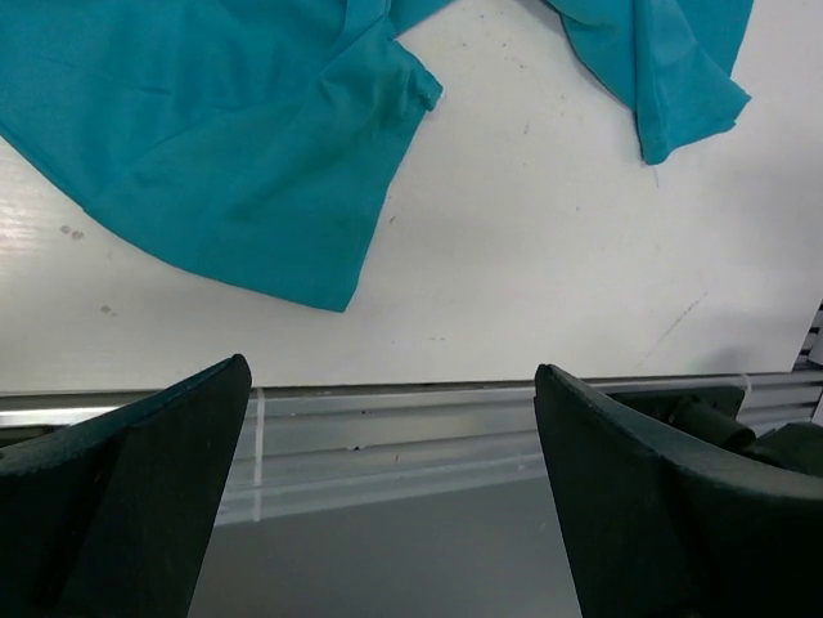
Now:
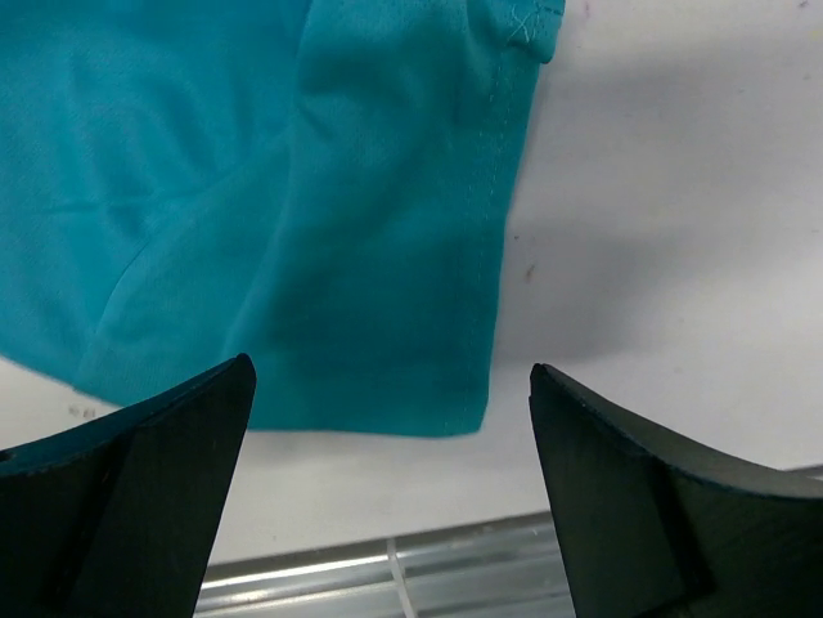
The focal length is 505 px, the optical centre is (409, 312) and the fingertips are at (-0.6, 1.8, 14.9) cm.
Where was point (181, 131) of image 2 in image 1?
[236, 71]
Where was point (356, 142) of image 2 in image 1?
[340, 113]
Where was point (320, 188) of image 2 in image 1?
[313, 130]
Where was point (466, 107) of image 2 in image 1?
[389, 119]
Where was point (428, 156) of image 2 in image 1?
[365, 136]
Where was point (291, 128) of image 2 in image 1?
[309, 93]
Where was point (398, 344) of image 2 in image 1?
[313, 241]
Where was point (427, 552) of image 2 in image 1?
[283, 402]
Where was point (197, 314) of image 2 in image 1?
[199, 183]
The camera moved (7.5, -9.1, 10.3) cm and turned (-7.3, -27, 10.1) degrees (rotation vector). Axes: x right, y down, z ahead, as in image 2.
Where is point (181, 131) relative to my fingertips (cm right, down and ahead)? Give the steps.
In image 1: (236, 71)
Lens distortion: small
With the camera's turn undone = (236, 71) rotated by (7.3, 27, -10.1) degrees = (432, 19)
Parallax in x = 432 - 181 = 251 px
Pixels from centre = 432 - 409 = 23 px
Depth = (focal length * move right - pixels from centre * move ahead) / parallax = (505 * 7.5 - 23 * 10.3) / 251 = (3787.5 - 236.9) / 251 = 3550.6 / 251 = 14.1 cm
Right of the camera = (x - centre x) * depth / focal length = (181 - 409) * 14.1 / 505 = -6.4 cm
Down from the camera = (y - centre y) * depth / focal length = (131 - 312) * 14.1 / 505 = -5.1 cm
From the fingertips = (right, down, depth) - fingertips = (-6.4, -5.1, 14.1) - (-0.6, 1.8, 14.9) = (-5.8, -6.9, -0.8) cm
If I closed now, would that point be between the fingertips? no
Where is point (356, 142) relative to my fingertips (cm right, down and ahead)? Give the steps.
In image 1: (340, 113)
Lens distortion: small
With the camera's turn undone = (340, 113) rotated by (7.3, 27, -10.1) degrees = (542, 20)
Parallax in x = 542 - 356 = 186 px
Pixels from centre = 542 - 409 = 133 px
Depth = (focal length * move right - pixels from centre * move ahead) / parallax = (505 * 7.5 - 133 * 10.3) / 186 = (3787.5 - 1369.9) / 186 = 2417.6 / 186 = 13.0 cm
Right of the camera = (x - centre x) * depth / focal length = (356 - 409) * 13.0 / 505 = -1.4 cm
Down from the camera = (y - centre y) * depth / focal length = (142 - 312) * 13.0 / 505 = -4.4 cm
From the fingertips = (right, down, depth) - fingertips = (-1.4, -4.4, 13.0) - (-0.6, 1.8, 14.9) = (-0.8, -6.2, -1.9) cm
If I closed now, would that point be between the fingertips? no
